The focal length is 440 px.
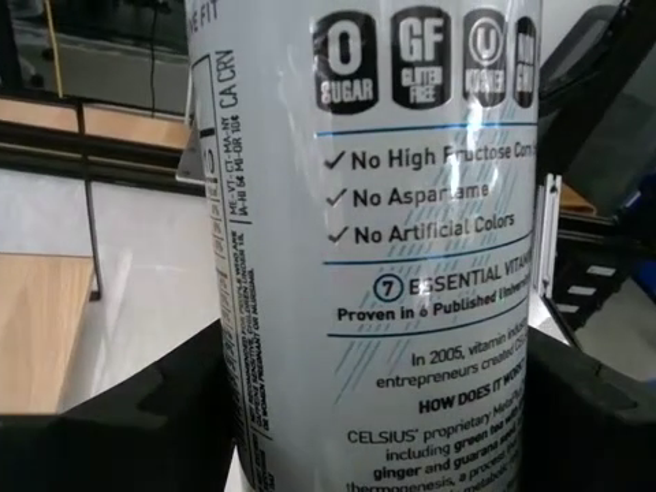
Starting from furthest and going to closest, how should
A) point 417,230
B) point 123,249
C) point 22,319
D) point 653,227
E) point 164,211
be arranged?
point 653,227, point 164,211, point 123,249, point 22,319, point 417,230

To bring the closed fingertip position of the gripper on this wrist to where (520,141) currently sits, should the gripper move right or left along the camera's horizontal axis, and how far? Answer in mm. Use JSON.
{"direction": "right", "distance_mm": 21}

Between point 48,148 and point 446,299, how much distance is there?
0.58 meters

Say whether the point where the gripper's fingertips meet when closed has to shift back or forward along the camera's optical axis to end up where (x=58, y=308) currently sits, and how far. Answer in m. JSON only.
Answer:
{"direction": "forward", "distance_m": 0.200}

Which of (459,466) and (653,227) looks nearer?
(459,466)

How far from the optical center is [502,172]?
62mm

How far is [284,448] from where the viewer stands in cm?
6.7

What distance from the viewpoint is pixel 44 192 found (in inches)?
18.18

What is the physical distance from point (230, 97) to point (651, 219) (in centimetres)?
78.7

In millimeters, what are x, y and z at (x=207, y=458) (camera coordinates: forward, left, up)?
(70, 20, -34)

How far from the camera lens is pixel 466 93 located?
0.06 meters

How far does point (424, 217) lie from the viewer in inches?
2.32

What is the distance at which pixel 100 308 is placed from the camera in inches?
14.61

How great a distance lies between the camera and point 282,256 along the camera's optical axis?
0.202 feet

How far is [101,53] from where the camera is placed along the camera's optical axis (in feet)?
8.80

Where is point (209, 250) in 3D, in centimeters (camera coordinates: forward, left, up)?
(45.9, 12.4, -0.5)

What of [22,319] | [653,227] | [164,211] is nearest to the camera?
[22,319]

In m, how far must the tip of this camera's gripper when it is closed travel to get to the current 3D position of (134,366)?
0.29

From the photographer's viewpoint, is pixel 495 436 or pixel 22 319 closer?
pixel 495 436

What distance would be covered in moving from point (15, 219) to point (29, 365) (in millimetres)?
214

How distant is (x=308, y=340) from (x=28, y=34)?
2887mm

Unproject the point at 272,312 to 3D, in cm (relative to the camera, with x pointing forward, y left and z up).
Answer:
(6.4, 0.8, -1.0)

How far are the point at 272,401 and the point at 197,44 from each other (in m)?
0.05

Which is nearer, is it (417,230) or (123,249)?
(417,230)

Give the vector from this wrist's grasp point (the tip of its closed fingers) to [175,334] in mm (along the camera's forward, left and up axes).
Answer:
(263, 137, -55)

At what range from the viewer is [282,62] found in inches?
2.19

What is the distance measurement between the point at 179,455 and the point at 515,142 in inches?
2.53
